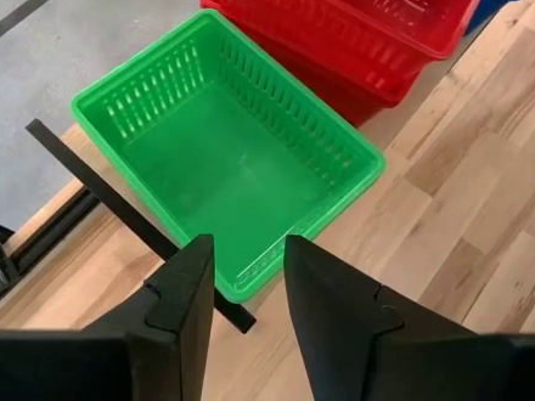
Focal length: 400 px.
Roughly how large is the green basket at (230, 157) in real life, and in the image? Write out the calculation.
Real size ≈ 16.1 cm
Opposite edges: (136, 54), (315, 237)
Size in pixels = √((315 − 136)² + (237 − 54)²) = 256 px
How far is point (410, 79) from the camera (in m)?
0.242
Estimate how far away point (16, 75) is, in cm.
158.0
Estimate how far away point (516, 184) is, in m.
0.436
